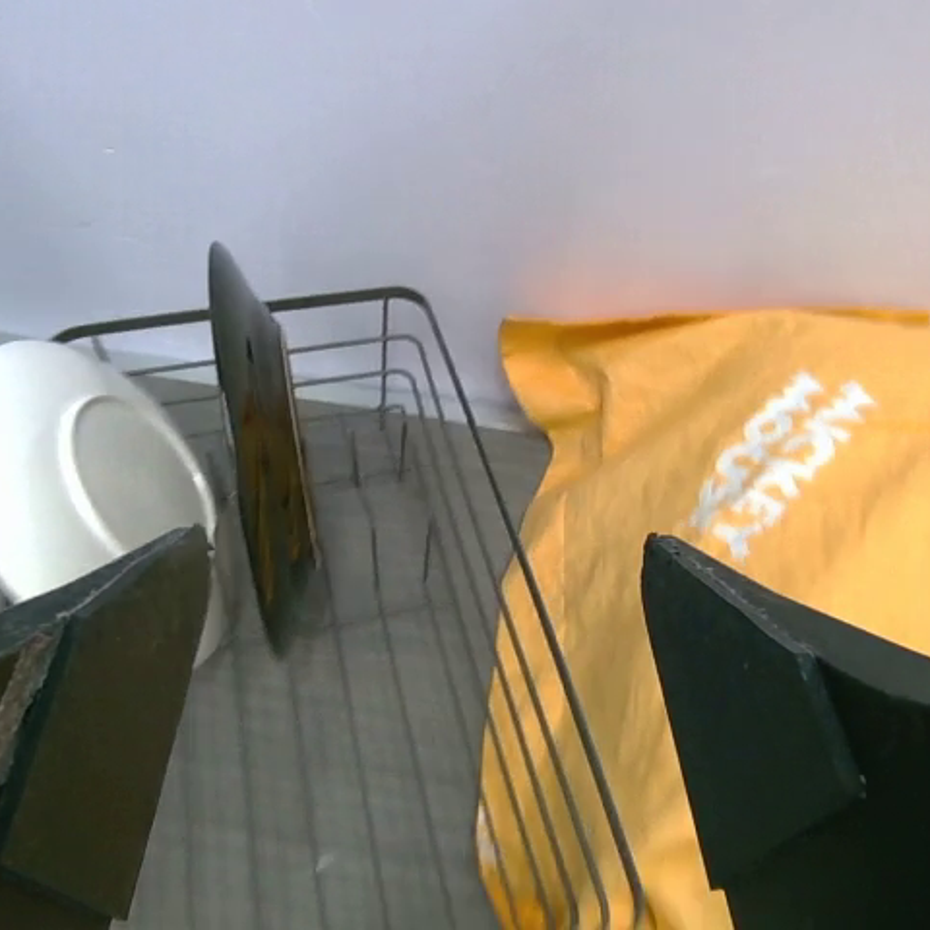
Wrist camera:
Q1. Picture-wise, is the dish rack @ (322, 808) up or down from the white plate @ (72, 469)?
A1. down

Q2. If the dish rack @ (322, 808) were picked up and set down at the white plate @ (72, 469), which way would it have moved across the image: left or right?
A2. left

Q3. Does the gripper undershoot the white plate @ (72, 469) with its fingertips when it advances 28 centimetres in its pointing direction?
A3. no

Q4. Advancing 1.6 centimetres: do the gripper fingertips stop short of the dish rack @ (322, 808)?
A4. yes

